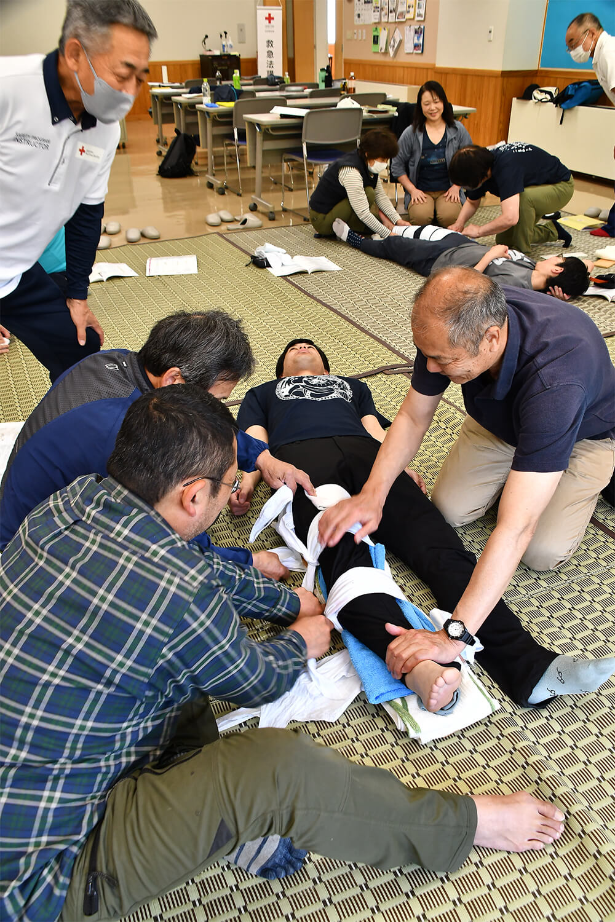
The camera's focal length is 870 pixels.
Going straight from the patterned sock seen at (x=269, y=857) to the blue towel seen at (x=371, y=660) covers 0.52m.
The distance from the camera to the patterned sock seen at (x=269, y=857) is 1.67m.
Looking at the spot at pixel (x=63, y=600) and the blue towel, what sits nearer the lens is the spot at pixel (x=63, y=600).
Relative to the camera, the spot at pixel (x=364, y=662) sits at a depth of 2.04m.
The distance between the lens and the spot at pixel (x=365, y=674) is 2.01m.
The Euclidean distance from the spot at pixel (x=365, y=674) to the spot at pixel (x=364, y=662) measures 0.03m.
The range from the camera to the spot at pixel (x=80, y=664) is 1.48m.
